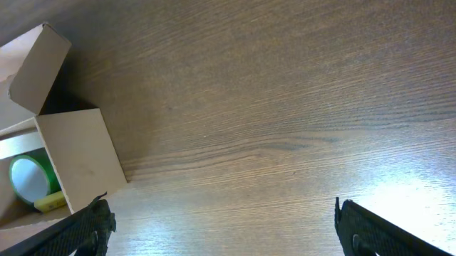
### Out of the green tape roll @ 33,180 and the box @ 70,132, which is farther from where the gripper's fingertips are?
The green tape roll

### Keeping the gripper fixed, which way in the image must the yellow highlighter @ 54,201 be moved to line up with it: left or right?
Right

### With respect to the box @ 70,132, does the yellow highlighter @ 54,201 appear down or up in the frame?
Down

